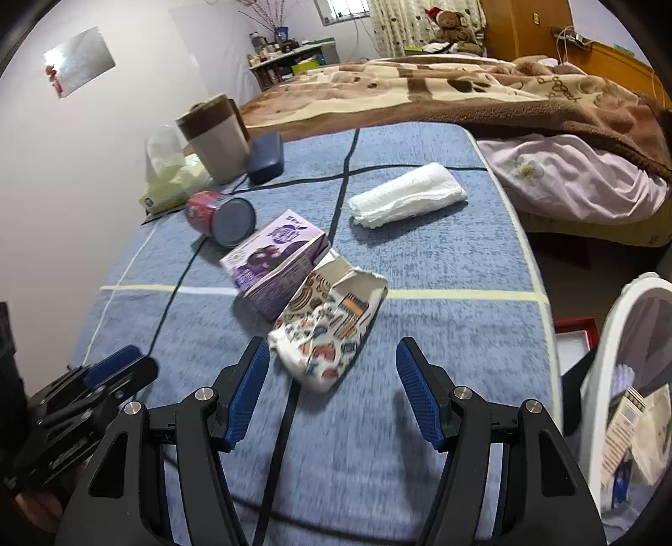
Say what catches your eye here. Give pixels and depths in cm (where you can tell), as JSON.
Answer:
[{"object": "purple box", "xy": [273, 256], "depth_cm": 17.3}, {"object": "blue cloth", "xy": [441, 260], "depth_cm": 17.2}, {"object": "crumpled wrapper", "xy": [332, 332], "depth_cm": 14.1}, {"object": "rolled white tissue", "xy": [408, 195], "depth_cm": 19.7}, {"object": "bin", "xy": [609, 349]}, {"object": "red can", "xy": [219, 214], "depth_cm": 21.9}]

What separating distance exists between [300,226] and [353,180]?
11.4cm

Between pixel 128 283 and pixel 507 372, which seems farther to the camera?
pixel 128 283

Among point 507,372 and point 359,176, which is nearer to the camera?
point 507,372

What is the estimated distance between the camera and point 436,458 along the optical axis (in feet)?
0.332

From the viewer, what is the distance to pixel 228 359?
0.174 metres

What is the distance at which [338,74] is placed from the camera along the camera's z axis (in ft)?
3.046

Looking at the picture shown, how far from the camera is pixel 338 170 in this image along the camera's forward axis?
281mm

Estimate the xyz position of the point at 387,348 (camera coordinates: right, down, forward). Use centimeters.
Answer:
(3.5, 4.2, 14.8)

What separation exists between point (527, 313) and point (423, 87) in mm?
775

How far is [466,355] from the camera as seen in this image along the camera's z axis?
0.129 m

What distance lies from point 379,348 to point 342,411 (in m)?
0.044

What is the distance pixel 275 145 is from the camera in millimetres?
345

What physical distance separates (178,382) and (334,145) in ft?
1.113

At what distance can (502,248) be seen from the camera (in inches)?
6.36

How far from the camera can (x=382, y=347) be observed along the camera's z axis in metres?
0.149

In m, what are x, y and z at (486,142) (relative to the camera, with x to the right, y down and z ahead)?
(0.283, -0.244, 0.355)

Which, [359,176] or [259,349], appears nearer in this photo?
[259,349]
